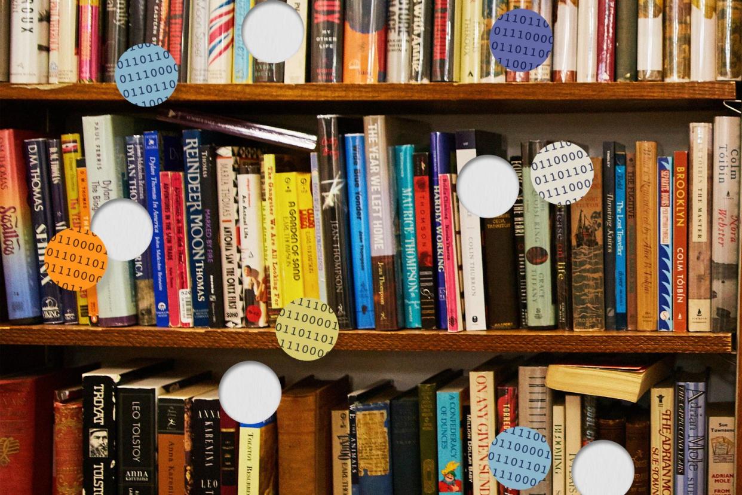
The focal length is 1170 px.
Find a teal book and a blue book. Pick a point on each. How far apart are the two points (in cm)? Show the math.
Teal book: pixel (407, 235), depth ≈ 131.8 cm
Blue book: pixel (439, 168), depth ≈ 130.4 cm
Gap in the image plane ≈ 8.3 cm
Depth gap = 131.8 - 130.4 = 1.4 cm
Total distance = √(gap in the image plane² + depth gap²) = √(8.3² + 1.4²) = 8.4 cm
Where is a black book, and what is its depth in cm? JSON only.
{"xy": [336, 214], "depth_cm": 132.2}
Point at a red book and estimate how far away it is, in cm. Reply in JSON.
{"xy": [680, 243], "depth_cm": 127.3}
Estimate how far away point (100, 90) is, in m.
1.346
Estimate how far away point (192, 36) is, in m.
1.350
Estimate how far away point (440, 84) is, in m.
1.288
